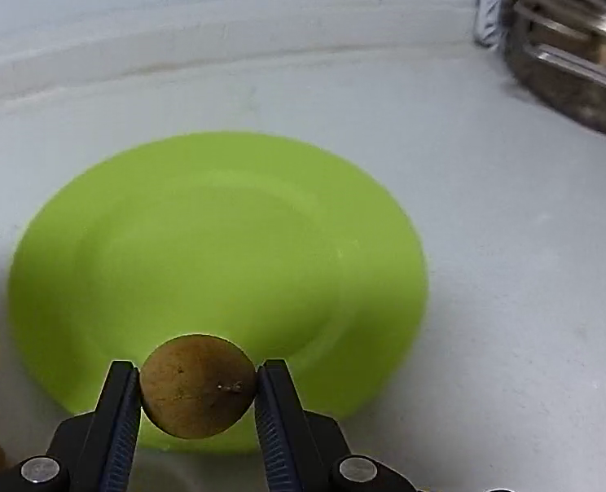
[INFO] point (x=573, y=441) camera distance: 8.4in
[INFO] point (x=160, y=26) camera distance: 16.5in
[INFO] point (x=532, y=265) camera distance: 11.7in
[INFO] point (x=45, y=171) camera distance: 12.9in
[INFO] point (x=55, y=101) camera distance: 15.8in
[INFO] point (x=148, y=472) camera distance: 7.5in
